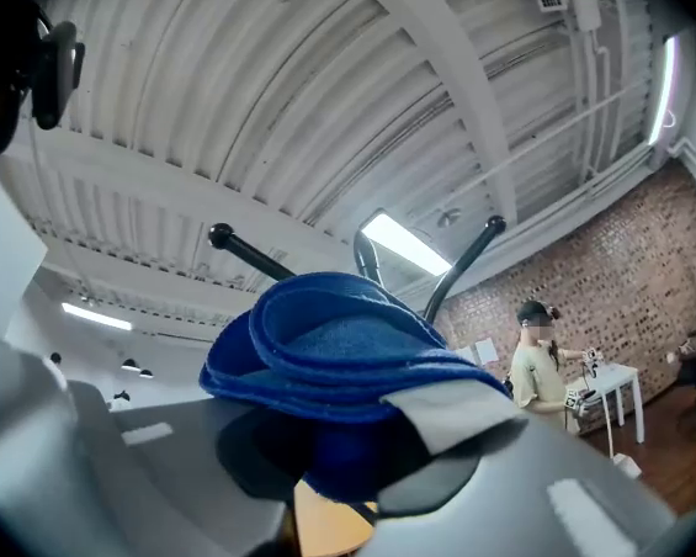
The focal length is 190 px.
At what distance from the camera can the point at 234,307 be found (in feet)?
7.785

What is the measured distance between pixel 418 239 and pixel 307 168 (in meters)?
0.948

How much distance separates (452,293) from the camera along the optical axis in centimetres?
227.7

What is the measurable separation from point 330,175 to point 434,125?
843 mm

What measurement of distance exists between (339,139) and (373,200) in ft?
2.006

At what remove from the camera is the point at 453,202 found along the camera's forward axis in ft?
5.493

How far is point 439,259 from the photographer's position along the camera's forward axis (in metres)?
1.492

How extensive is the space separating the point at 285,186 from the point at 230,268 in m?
1.315

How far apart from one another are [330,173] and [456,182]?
45.19 inches

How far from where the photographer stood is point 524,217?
1.837 metres

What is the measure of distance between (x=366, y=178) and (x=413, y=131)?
49.2cm

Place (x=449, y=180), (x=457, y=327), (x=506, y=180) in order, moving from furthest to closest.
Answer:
(x=457, y=327), (x=449, y=180), (x=506, y=180)

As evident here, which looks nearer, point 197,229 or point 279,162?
point 279,162

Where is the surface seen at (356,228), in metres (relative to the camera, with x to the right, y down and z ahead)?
(0.085, -0.507, 1.863)

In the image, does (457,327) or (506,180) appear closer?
(506,180)

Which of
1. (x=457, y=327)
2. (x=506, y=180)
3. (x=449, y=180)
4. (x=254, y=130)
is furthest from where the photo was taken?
(x=457, y=327)

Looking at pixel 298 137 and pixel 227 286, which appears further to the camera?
pixel 227 286

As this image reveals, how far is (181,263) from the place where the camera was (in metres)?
1.803

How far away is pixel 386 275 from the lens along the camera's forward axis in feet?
7.983

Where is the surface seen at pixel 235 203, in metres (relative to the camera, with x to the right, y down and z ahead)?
(-0.852, -0.572, 1.265)

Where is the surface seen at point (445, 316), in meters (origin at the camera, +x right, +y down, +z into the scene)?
(1.311, 0.500, 2.299)

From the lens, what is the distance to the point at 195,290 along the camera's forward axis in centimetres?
206.9

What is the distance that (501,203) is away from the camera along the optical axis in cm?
141.3
